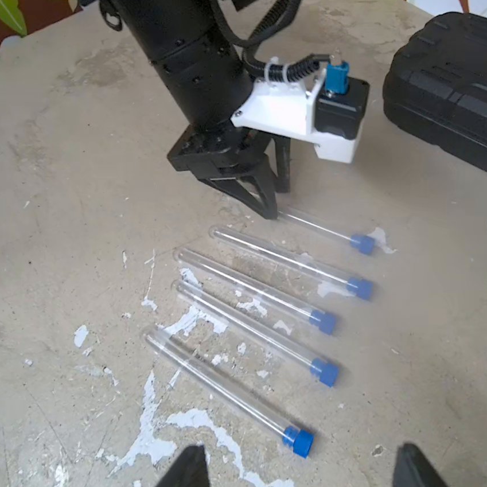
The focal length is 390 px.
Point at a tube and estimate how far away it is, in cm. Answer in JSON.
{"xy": [294, 436], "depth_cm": 27.4}
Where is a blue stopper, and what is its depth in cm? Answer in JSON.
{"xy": [359, 285], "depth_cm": 32.9}
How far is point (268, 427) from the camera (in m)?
0.287
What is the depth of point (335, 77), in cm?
25.9
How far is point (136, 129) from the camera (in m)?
0.450
